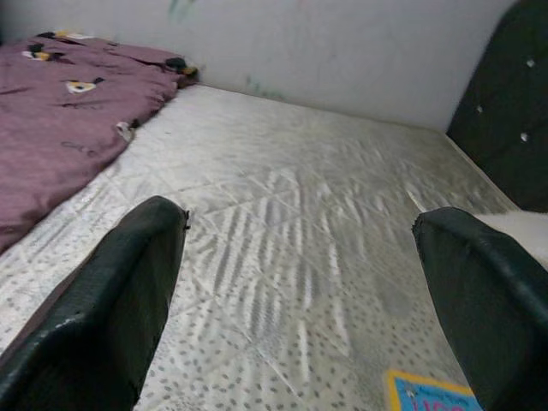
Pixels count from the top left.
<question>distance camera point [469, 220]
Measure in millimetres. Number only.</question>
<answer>84</answer>
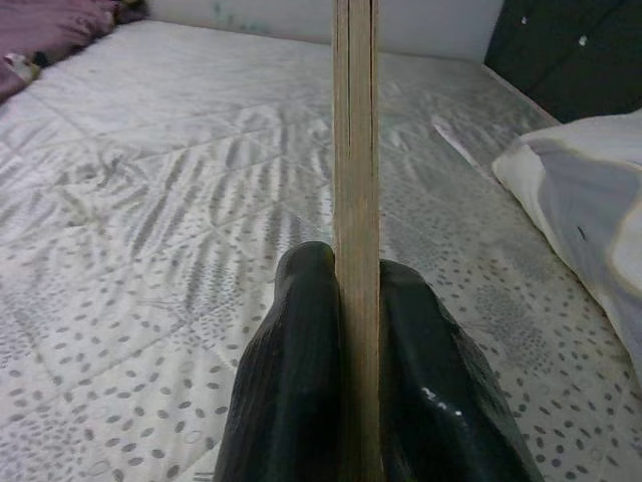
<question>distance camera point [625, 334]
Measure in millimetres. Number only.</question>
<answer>364</answer>
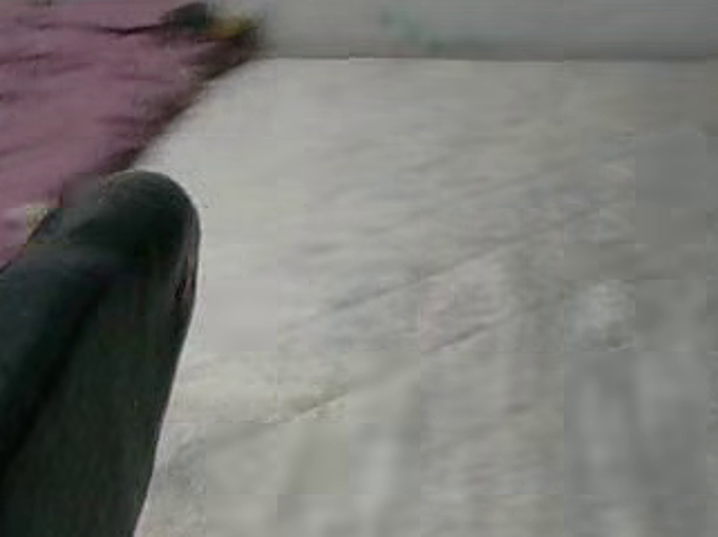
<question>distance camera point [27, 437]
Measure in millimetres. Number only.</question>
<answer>65</answer>
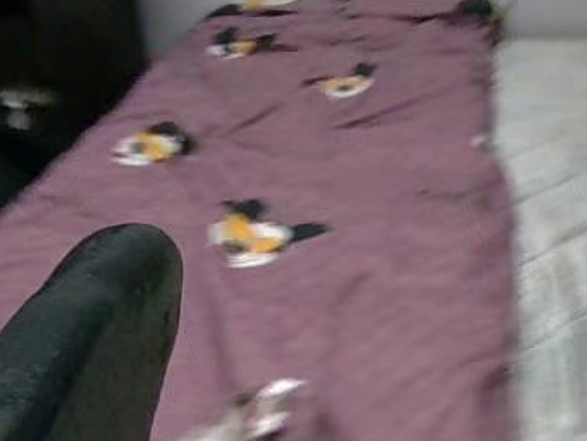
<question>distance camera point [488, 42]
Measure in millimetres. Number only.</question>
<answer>1231</answer>
